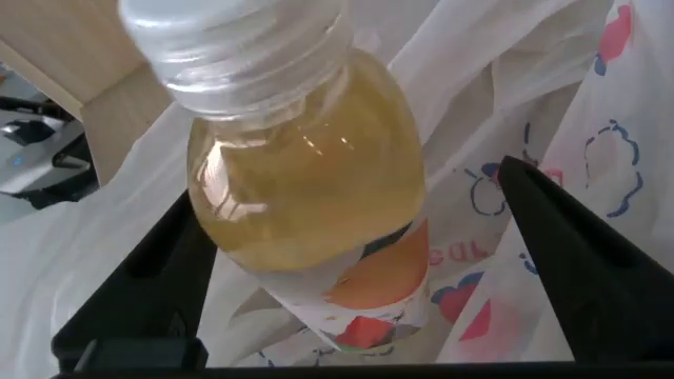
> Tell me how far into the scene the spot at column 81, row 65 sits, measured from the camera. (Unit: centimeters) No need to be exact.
40 cm.
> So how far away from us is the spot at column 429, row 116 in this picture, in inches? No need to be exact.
About 10 in.
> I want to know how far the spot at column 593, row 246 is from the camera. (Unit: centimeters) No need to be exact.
8 cm from the camera.
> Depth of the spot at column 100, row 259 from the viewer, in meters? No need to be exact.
Estimated at 0.17 m.
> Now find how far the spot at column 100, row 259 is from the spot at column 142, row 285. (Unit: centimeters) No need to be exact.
Close to 12 cm.
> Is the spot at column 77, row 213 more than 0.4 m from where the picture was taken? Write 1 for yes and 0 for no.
0
